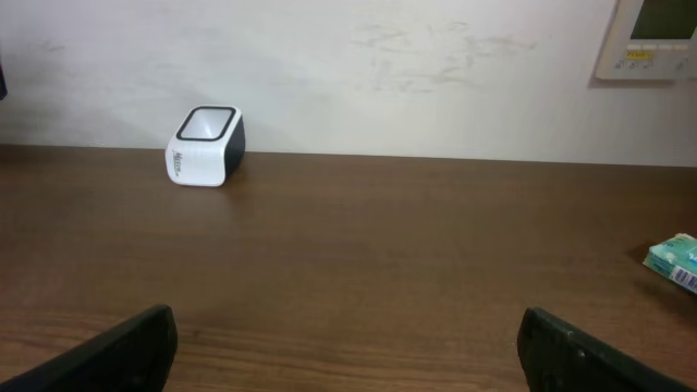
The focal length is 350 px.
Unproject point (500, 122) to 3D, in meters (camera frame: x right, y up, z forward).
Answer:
(0.261, 0.122, 0.592)

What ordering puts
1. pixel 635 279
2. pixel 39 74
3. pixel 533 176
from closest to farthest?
1. pixel 635 279
2. pixel 533 176
3. pixel 39 74

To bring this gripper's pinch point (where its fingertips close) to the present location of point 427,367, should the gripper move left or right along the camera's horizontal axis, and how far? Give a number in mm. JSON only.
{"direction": "right", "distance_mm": 63}

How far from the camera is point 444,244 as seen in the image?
0.406 meters

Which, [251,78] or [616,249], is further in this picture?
[251,78]

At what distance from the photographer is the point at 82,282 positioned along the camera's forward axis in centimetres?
34.9

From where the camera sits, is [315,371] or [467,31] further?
[467,31]

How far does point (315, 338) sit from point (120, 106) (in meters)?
0.580

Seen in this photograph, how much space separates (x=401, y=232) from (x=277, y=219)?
0.157 m

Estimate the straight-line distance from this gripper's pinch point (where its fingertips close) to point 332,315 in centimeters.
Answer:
23.2

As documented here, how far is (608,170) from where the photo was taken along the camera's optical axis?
1.930ft

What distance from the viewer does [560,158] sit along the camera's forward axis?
0.614 m

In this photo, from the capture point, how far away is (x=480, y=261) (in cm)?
37.9

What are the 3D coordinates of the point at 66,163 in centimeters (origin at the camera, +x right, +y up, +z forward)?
(-47.6, 5.3, 59.8)

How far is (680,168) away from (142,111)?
944mm

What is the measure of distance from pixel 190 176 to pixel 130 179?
11.3 centimetres

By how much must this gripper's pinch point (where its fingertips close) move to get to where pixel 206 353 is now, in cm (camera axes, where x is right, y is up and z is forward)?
(-11.1, -9.1, 18.5)

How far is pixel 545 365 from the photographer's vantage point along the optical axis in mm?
83

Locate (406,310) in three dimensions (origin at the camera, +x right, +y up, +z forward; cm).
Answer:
(5.6, -10.5, 32.0)

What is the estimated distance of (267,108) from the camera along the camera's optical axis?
61.1 centimetres

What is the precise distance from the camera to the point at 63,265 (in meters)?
0.372

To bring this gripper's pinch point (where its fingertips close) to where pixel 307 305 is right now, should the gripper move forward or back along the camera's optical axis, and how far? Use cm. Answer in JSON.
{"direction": "forward", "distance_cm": 23.0}

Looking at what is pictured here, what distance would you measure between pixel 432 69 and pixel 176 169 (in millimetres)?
420

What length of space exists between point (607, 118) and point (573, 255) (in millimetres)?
319

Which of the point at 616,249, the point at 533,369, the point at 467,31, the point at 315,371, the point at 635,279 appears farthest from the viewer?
the point at 467,31

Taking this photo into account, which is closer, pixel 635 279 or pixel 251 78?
pixel 635 279

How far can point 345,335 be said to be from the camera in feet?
0.970
